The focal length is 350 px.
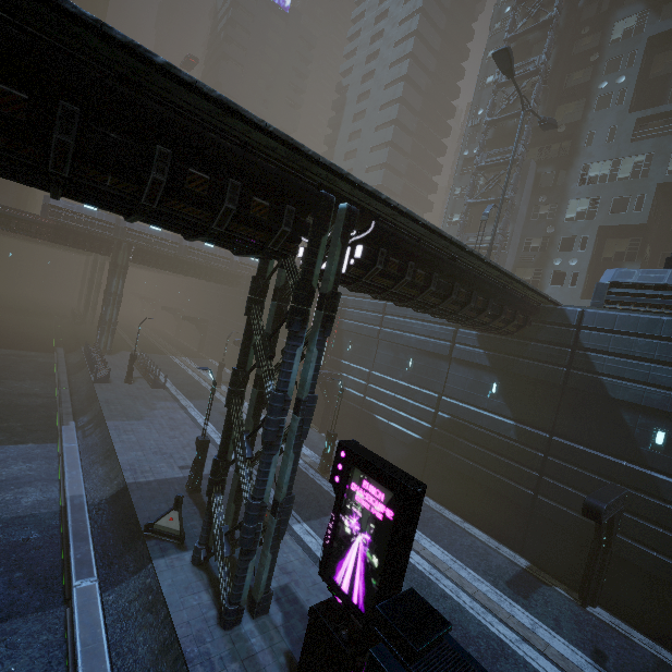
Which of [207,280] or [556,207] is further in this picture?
[207,280]

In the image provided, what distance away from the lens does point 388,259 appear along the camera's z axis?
10.3 m

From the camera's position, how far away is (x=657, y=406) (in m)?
13.4

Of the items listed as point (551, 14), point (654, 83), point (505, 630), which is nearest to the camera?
point (505, 630)

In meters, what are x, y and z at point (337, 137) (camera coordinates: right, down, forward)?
(0.22, -32.61, 57.72)

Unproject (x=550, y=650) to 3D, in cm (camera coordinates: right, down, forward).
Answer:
(697, 1023, 1117)

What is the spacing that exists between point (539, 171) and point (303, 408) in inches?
1359

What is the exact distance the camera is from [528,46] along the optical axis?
109ft

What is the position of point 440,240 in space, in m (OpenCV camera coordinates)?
(3.30, -3.00, 10.96)

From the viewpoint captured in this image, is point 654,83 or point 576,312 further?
point 654,83

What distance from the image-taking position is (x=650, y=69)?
1110 inches

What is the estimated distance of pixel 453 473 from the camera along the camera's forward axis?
19.5 metres

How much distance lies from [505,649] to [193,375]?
109ft

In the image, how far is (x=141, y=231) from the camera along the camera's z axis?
36.0 meters

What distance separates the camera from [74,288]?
256 ft

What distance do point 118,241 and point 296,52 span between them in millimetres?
59487

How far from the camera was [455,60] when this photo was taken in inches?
2088

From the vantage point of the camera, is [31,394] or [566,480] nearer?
[566,480]

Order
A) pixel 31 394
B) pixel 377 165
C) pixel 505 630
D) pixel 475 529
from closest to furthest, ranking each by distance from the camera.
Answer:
pixel 505 630 → pixel 475 529 → pixel 31 394 → pixel 377 165

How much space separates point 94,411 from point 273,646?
792 inches

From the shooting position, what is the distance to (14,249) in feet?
241

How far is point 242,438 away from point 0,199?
59.9 m

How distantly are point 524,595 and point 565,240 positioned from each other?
90.1 feet
